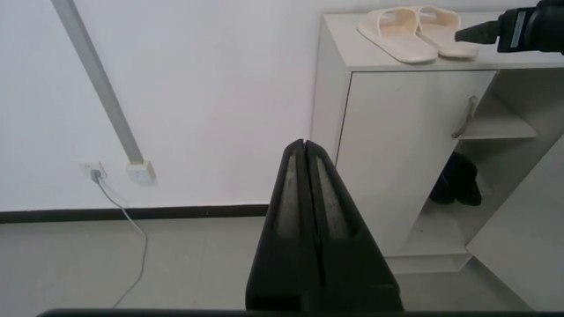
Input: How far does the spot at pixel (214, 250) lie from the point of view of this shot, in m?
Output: 0.806
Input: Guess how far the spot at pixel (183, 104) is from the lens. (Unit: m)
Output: 0.617
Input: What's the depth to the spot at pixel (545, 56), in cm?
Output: 38.8
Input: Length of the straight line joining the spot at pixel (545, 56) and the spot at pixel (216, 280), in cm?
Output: 79.0
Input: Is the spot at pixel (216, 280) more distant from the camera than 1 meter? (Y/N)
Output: N
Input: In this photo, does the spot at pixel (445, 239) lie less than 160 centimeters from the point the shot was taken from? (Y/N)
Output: Y
